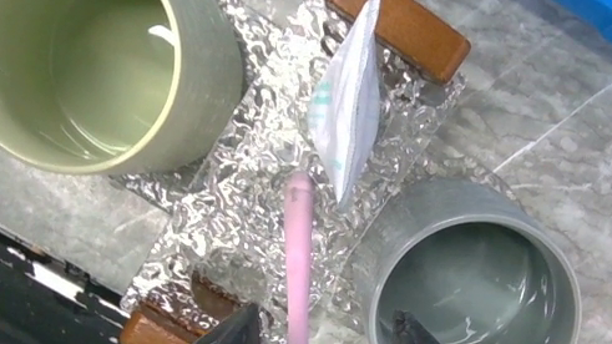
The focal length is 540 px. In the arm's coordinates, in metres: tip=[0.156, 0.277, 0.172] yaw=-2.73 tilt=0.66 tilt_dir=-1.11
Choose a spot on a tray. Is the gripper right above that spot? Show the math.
Tray: pixel (223, 210)
Going straight down, the gripper lands at: (341, 248)
Offset right in the picture ≈ -0.051 m
Offset up in the picture ≈ 0.017 m
Picture right, in the arm's axes = (cos(yaw), sin(yaw)) = (cos(-2.73), sin(-2.73)) = (-0.916, -0.400)
Picture up, in the arm's axes = (-sin(yaw), cos(yaw)) = (0.400, -0.916)
Move = offset right · picture right + offset up · picture up = -0.051 · (-0.916, -0.400) + 0.017 · (0.400, -0.916) = (0.054, 0.005) m
New position = tip + move = (0.156, 0.277) + (0.054, 0.005) = (0.210, 0.282) m
Distance to move = √(0.054² + 0.005²) = 0.054 m
Lined up (within 0.02 m)? 0.054 ≥ 0.02, so no
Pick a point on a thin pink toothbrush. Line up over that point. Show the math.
Thin pink toothbrush: pixel (297, 266)
Going straight down, the gripper lands at: (341, 248)
Offset right in the picture ≈ -0.015 m
Offset up in the picture ≈ 0.001 m
Picture right, in the arm's axes = (cos(yaw), sin(yaw)) = (cos(-2.73), sin(-2.73)) = (-0.916, -0.400)
Picture up, in the arm's axes = (-sin(yaw), cos(yaw)) = (0.400, -0.916)
Move = offset right · picture right + offset up · picture up = -0.015 · (-0.916, -0.400) + 0.001 · (0.400, -0.916) = (0.014, 0.005) m
New position = tip + move = (0.156, 0.277) + (0.014, 0.005) = (0.170, 0.282) m
Distance to move = √(0.014² + 0.005²) = 0.015 m
Lined up before the move (within 0.02 m)? 0.015 < 0.02, so yes
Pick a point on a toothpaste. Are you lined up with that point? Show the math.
Toothpaste: pixel (348, 97)
Going straight down, the gripper lands at: (341, 248)
Offset right in the picture ≈ 0.007 m
Offset up in the picture ≈ 0.058 m
Picture right, in the arm's axes = (cos(yaw), sin(yaw)) = (cos(-2.73), sin(-2.73)) = (-0.916, -0.400)
Picture up, in the arm's axes = (-sin(yaw), cos(yaw)) = (0.400, -0.916)
Move = offset right · picture right + offset up · picture up = 0.007 · (-0.916, -0.400) + 0.058 · (0.400, -0.916) = (0.017, -0.056) m
New position = tip + move = (0.156, 0.277) + (0.017, -0.056) = (0.173, 0.221) m
Distance to move = √(0.017² + (-0.056)²) = 0.059 m
Lined up (within 0.02 m)? 0.059 ≥ 0.02, so no
